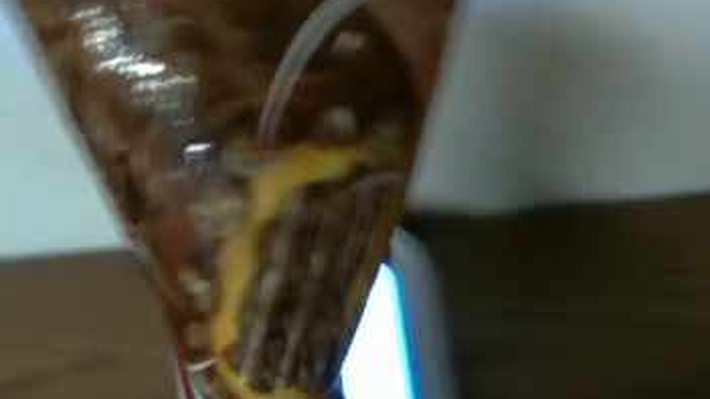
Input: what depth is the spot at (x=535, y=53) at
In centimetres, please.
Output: 23.9cm
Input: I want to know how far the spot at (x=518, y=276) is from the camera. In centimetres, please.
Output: 30.9cm
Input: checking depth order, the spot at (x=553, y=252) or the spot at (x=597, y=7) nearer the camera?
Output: the spot at (x=597, y=7)
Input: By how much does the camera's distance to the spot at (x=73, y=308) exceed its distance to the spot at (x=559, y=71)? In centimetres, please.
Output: 10.4cm
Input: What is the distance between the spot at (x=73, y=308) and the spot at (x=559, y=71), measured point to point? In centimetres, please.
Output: 27.3cm
